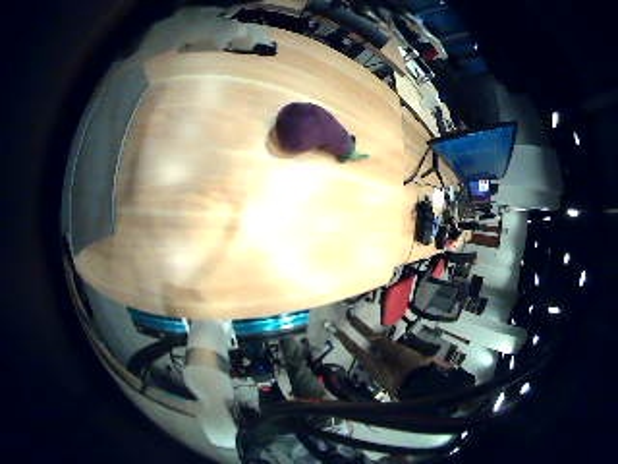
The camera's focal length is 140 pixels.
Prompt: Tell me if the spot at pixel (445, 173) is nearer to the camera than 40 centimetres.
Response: no

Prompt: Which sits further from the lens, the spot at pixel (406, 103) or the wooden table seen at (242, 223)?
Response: the spot at pixel (406, 103)

